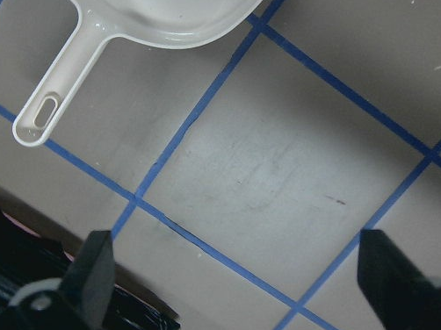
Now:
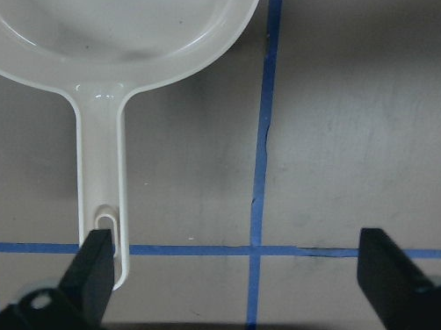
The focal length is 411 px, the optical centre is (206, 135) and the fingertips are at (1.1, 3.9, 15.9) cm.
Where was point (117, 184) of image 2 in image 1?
[72, 86]
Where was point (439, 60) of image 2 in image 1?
[325, 146]
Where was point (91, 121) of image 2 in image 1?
[83, 37]
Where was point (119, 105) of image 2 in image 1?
[106, 38]
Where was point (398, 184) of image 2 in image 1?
[254, 213]
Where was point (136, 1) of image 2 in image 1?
out of view
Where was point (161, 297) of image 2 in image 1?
[51, 192]
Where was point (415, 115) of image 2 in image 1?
[291, 172]
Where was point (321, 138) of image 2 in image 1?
[224, 149]
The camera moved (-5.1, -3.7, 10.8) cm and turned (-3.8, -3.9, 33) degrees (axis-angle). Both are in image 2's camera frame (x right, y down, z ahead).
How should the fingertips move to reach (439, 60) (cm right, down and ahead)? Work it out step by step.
In image 1: (325, 146)
Lens distortion: small
With the camera's turn undone = (325, 146) rotated by (3.8, 3.9, -33) degrees = (334, 44)
Parallax in x = 334 − 439 = -105 px
Pixels from centre = 334 − 206 = 128 px
Depth = (focal length × move right − pixels from centre × move ahead) ÷ parallax = (411 × (-5.1) − 128 × 10.8) ÷ (-105) = (-2096.1 − 1382.4) ÷ (-105) = -3478.5 ÷ (-105) = 33.1 cm
Right of the camera = (x − centre x) × depth ÷ focal length = (439 − 206) × 33.1 ÷ 411 = 18.8 cm
Down from the camera = (y − centre y) × depth ÷ focal length = (60 − 135) × 33.1 ÷ 411 = -6.0 cm
From the fingertips = (right, down, depth) − fingertips = (18.8, -6.0, 33.1) − (1.1, 3.9, 15.9) = (17.7, -9.9, 17.2) cm
Would the fingertips close on that exact spot? no
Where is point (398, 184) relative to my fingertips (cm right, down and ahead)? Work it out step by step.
In image 1: (254, 213)
Lens distortion: small
With the camera's turn undone = (254, 213) rotated by (3.8, 3.9, -33) degrees = (308, 141)
Parallax in x = 308 − 398 = -90 px
Pixels from centre = 308 − 206 = 102 px
Depth = (focal length × move right − pixels from centre × move ahead) ÷ parallax = (411 × (-5.1) − 102 × 10.8) ÷ (-90) = (-2096.1 − 1101.6) ÷ (-90) = -3197.7 ÷ (-90) = 35.5 cm
Right of the camera = (x − centre x) × depth ÷ focal length = (398 − 206) × 35.5 ÷ 411 = 16.6 cm
Down from the camera = (y − centre y) × depth ÷ focal length = (184 − 135) × 35.5 ÷ 411 = 4.2 cm
From the fingertips = (right, down, depth) − fingertips = (16.6, 4.2, 35.5) − (1.1, 3.9, 15.9) = (15.5, 0.3, 19.6) cm
Would the fingertips close on that exact spot? no
